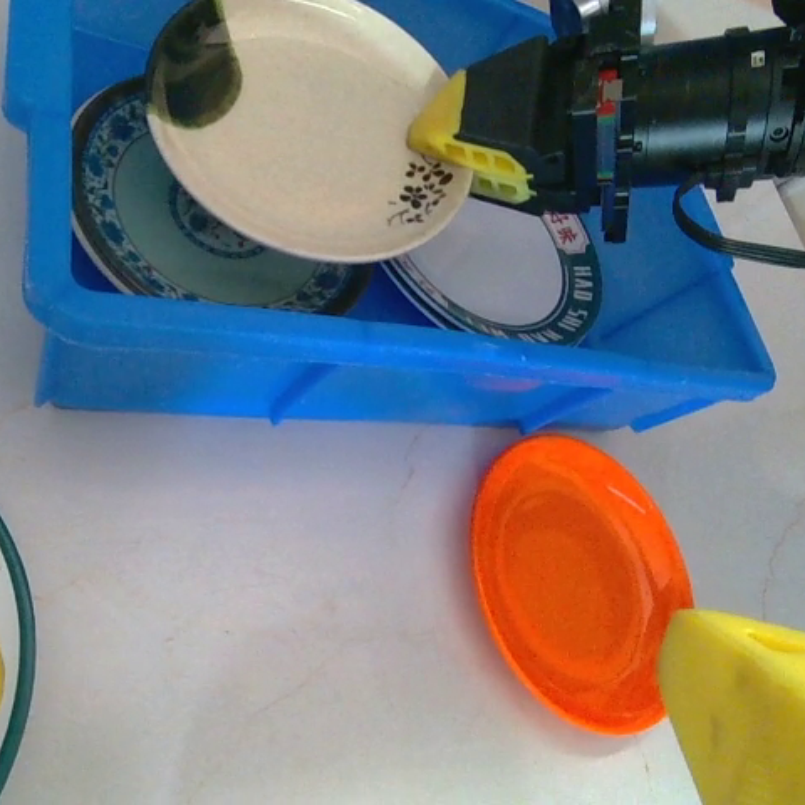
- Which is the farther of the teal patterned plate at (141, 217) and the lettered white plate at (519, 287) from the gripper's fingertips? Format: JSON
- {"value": "lettered white plate"}
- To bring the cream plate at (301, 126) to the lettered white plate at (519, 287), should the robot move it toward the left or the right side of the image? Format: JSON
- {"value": "right"}
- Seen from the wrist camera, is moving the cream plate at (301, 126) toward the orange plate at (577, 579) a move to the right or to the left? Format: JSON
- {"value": "right"}
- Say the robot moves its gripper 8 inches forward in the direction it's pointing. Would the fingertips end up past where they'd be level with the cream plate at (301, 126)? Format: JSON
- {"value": false}
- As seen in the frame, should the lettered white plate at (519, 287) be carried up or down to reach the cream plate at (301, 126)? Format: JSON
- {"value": "up"}
